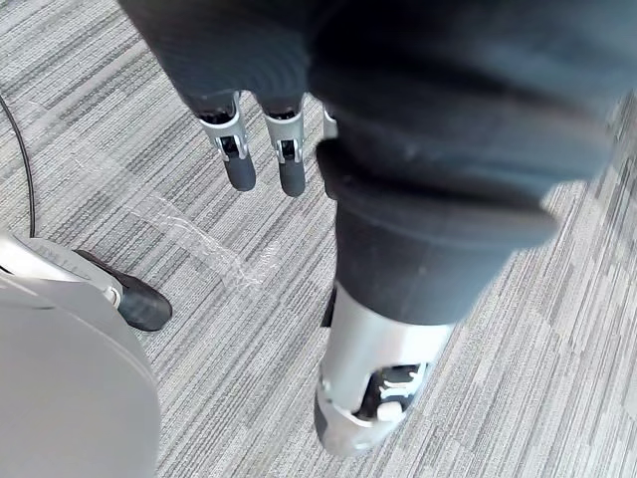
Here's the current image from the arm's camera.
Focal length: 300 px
The point at (598, 285) is less than 100 inches from camera, true? Yes or no?
Answer:
yes
The point at (231, 211) is less than 30 inches from camera, true? Yes or no?
Answer:
yes
The point at (118, 51) is less than 40 inches from camera, true? Yes or no?
Answer:
yes
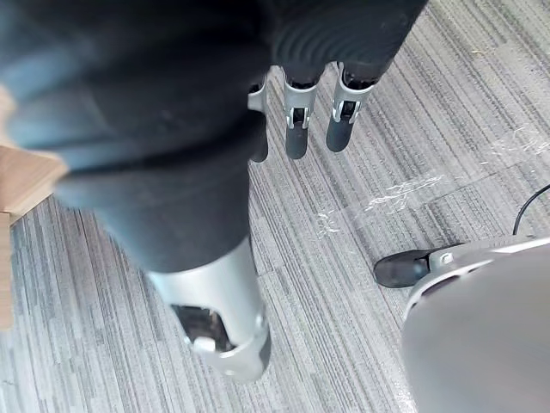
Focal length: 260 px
The point at (20, 242) is less than 90 inches from camera, true? Yes or no?
Answer:
yes
The point at (189, 41) is less than 4.2 inches from camera, true? Yes or no?
Answer:
yes
The point at (341, 130) is less than 3 inches from camera, true? Yes or no?
Answer:
no
